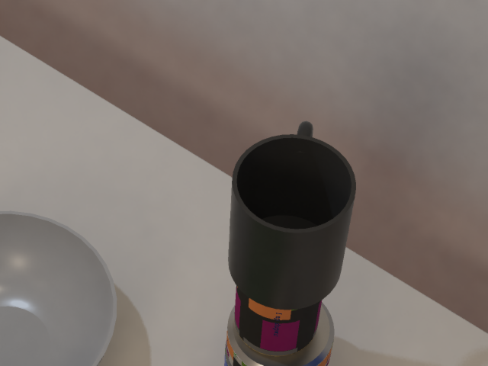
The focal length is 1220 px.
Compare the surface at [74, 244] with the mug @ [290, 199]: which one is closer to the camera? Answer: The mug @ [290, 199], it seems.
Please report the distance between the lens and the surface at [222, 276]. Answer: About 1073 millimeters.
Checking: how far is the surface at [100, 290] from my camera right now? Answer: I'd estimate 1007 millimeters.
